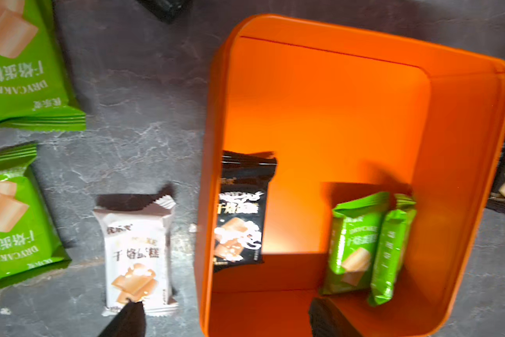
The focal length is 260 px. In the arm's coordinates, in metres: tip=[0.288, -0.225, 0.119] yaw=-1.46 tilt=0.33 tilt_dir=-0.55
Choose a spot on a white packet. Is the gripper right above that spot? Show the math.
White packet: at (135, 231)
Spot straight below the gripper: (209, 241)
Offset right in the image ≈ -0.045 m
Offset up in the image ≈ -0.011 m, after correcting for the viewing angle (in raw pixels, the point is above the landing spot)
Image right, in the arm's axes = (cos(yaw), sin(yaw)) = (cos(-1.46), sin(-1.46)) = (0.111, -0.994)
Image up, in the arm's axes = (-sin(yaw), cos(yaw)) = (0.994, 0.111)
Move = offset right · image right + offset up · image up = -0.045 · (0.111, -0.994) + (-0.011) · (0.994, 0.111) = (-0.016, 0.044) m
Target = tip + move = (0.288, -0.225) + (-0.016, 0.044) = (0.272, -0.181) m
Length of the move = √((-0.016)² + 0.044²) = 0.047 m
Lined up (within 0.02 m)? 0.047 ≥ 0.02, so no
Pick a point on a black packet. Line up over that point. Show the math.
Black packet: at (248, 172)
Spot straight below the gripper: (209, 241)
Offset right in the image ≈ 0.034 m
Offset up in the image ≈ 0.023 m
Image right, in the arm's axes = (cos(yaw), sin(yaw)) = (cos(-1.46), sin(-1.46)) = (0.111, -0.994)
Image up, in the arm's axes = (-sin(yaw), cos(yaw)) = (0.994, 0.111)
Move = offset right · image right + offset up · image up = 0.034 · (0.111, -0.994) + 0.023 · (0.994, 0.111) = (0.027, -0.031) m
Target = tip + move = (0.288, -0.225) + (0.027, -0.031) = (0.315, -0.256) m
Length of the move = √(0.027² + (-0.031)²) = 0.041 m
Lined up before moving (within 0.02 m)? 0.041 ≥ 0.02, so no
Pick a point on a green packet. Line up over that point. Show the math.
Green packet: at (2, 6)
Spot straight below the gripper: (209, 241)
Offset right in the image ≈ -0.103 m
Offset up in the image ≈ 0.117 m
Image right, in the arm's axes = (cos(yaw), sin(yaw)) = (cos(-1.46), sin(-1.46)) = (0.111, -0.994)
Image up, in the arm's axes = (-sin(yaw), cos(yaw)) = (0.994, 0.111)
Move = offset right · image right + offset up · image up = -0.103 · (0.111, -0.994) + 0.117 · (0.994, 0.111) = (0.105, 0.115) m
Target = tip + move = (0.288, -0.225) + (0.105, 0.115) = (0.393, -0.110) m
Length of the move = √(0.105² + 0.115²) = 0.156 m
Lined up before moving (within 0.02 m)? 0.156 ≥ 0.02, so no
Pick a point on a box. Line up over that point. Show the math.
Box: at (376, 112)
Spot straight below the gripper: (209, 241)
Offset right in the image ≈ 0.143 m
Offset up in the image ≈ 0.062 m
Image right, in the arm's axes = (cos(yaw), sin(yaw)) = (cos(-1.46), sin(-1.46)) = (0.111, -0.994)
Image up, in the arm's axes = (-sin(yaw), cos(yaw)) = (0.994, 0.111)
Move = offset right · image right + offset up · image up = 0.143 · (0.111, -0.994) + 0.062 · (0.994, 0.111) = (0.078, -0.135) m
Target = tip + move = (0.288, -0.225) + (0.078, -0.135) = (0.366, -0.360) m
Length of the move = √(0.078² + (-0.135)²) = 0.156 m
Lined up before moving (within 0.02 m)? 0.156 ≥ 0.02, so no
